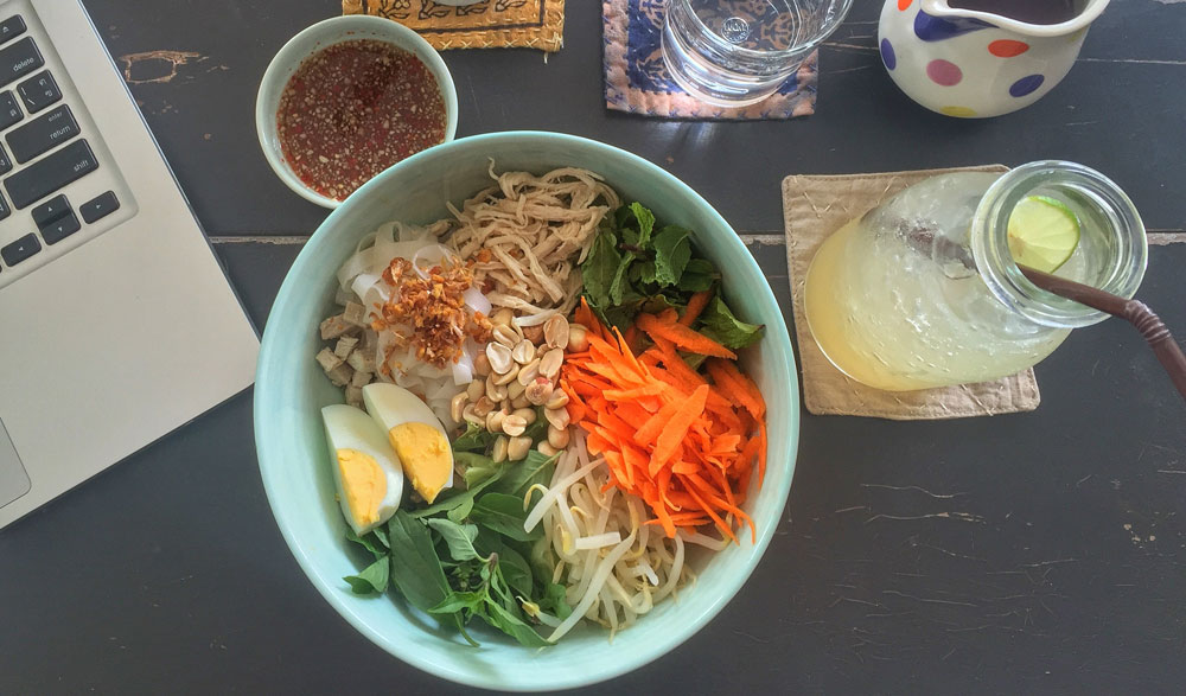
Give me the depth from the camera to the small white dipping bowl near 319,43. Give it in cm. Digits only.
35.0

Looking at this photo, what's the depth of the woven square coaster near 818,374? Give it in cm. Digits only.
35.7

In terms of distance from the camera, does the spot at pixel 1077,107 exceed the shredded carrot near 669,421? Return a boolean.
true

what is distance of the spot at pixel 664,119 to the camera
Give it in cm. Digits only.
36.7

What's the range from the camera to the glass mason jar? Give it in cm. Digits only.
27.5

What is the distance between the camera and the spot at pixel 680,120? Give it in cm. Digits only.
36.7

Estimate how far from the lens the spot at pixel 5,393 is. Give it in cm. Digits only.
34.5

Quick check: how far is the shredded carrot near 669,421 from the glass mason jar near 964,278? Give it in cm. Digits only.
10.9

